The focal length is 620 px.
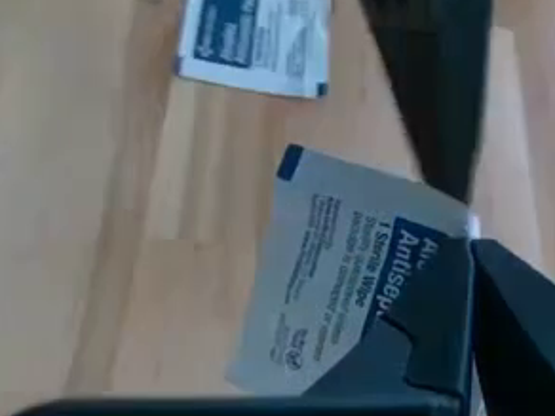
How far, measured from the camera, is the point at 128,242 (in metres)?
0.183

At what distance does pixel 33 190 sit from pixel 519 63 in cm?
18.3

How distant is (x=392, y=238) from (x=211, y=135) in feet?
0.339

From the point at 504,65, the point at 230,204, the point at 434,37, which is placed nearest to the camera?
the point at 434,37

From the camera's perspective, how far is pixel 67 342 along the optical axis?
0.560ft

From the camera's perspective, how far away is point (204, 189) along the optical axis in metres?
0.194

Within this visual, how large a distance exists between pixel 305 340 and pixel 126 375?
6.8 centimetres

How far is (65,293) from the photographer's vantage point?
0.175 m

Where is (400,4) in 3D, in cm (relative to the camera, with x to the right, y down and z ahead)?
(2.0, -3.4, 9.9)

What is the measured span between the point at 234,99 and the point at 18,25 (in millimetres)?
66

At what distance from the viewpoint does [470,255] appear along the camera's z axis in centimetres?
9.3

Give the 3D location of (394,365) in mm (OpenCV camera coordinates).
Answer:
(12, 16, 64)

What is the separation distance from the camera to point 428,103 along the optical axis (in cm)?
10.4

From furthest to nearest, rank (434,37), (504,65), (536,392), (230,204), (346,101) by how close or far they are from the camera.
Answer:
(504,65) → (346,101) → (230,204) → (434,37) → (536,392)

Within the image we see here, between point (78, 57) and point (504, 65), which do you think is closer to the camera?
point (78, 57)

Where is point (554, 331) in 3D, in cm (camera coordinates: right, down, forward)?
(3.1, 1.4, 6.7)

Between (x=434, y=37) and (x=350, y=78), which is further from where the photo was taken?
(x=350, y=78)

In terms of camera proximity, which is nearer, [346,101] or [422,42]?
[422,42]

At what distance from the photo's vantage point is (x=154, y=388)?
170 mm

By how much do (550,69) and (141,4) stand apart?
16.4 cm

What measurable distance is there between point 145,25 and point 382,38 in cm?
12.7

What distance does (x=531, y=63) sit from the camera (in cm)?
24.4

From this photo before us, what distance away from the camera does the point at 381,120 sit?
216 mm
